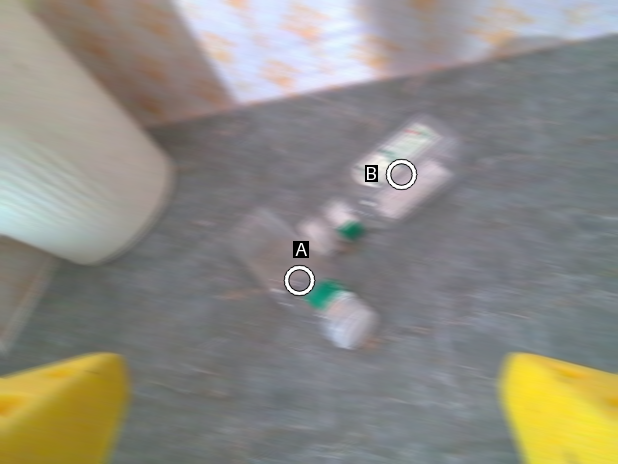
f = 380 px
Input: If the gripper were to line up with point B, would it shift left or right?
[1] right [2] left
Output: 1
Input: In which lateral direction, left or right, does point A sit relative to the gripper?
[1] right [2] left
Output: 2
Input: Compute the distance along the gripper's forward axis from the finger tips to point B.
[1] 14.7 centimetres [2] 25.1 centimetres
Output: 2
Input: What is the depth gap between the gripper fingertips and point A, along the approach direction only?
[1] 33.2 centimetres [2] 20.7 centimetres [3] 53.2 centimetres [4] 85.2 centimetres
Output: 2
